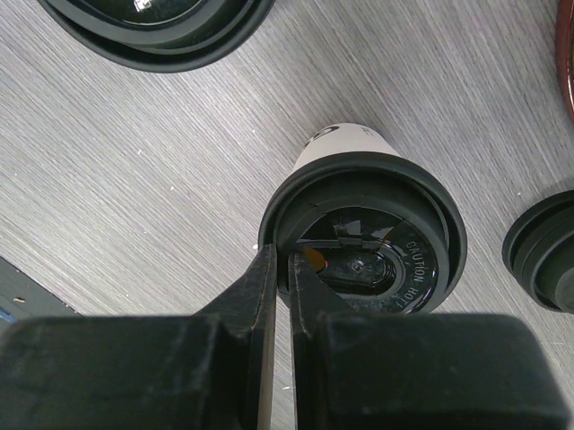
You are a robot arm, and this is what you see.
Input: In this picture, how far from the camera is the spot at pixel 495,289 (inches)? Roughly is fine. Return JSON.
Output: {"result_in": 12}
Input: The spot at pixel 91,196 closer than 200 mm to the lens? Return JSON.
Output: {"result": false}
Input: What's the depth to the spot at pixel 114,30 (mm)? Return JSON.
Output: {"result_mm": 104}
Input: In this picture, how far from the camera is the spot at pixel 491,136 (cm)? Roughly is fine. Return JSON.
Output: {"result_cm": 24}
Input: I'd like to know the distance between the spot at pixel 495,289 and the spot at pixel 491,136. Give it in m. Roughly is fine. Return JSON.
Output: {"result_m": 0.14}
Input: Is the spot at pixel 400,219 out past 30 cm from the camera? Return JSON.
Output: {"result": false}
